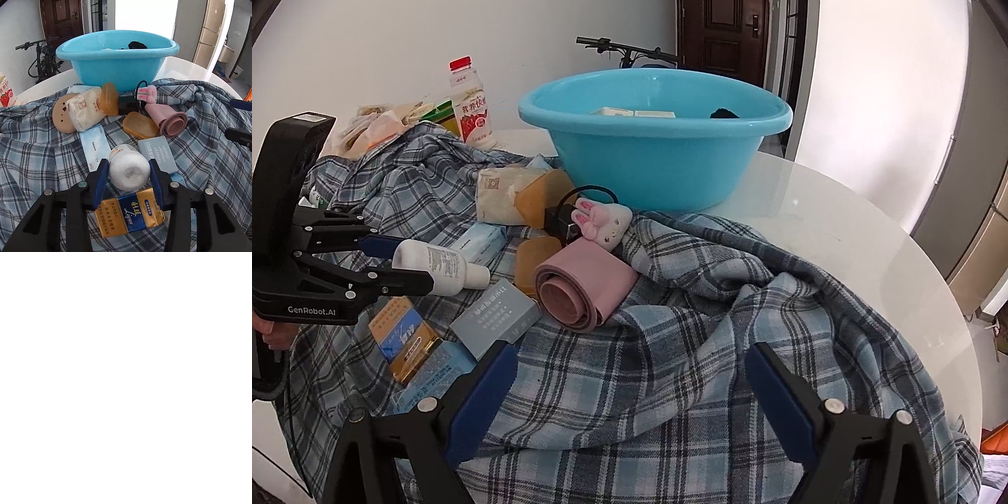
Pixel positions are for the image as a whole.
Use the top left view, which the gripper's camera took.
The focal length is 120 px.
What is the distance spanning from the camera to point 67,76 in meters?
0.341

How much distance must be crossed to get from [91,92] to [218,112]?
0.948ft

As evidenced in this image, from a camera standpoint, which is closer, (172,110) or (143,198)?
(143,198)

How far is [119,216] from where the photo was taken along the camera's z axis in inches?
4.59

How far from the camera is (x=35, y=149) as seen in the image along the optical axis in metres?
0.159

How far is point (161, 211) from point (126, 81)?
234 millimetres

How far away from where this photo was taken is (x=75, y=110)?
0.555 feet

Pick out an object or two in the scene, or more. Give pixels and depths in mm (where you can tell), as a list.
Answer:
- pink bunny charm (148,94): 212 mm
- grey box (157,153): 170 mm
- blue basin (116,64): 184 mm
- white plastic bottle (129,170): 98 mm
- pink rolled band (169,122)
- white pouch (83,112): 179 mm

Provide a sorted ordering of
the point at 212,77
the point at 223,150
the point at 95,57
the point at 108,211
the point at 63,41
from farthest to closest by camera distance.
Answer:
the point at 63,41 > the point at 212,77 > the point at 223,150 > the point at 95,57 > the point at 108,211

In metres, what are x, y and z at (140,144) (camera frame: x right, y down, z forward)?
(0.023, 0.029, 0.180)

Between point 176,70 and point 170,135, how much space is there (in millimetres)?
305

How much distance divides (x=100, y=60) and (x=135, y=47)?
199mm

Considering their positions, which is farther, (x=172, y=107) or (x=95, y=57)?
(x=172, y=107)

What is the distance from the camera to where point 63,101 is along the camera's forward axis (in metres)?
0.215

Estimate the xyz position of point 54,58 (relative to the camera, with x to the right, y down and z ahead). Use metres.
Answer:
(-1.096, -1.048, 1.375)

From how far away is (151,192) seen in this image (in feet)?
0.447

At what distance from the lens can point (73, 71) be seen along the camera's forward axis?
0.359 metres

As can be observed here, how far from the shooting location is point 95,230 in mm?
116
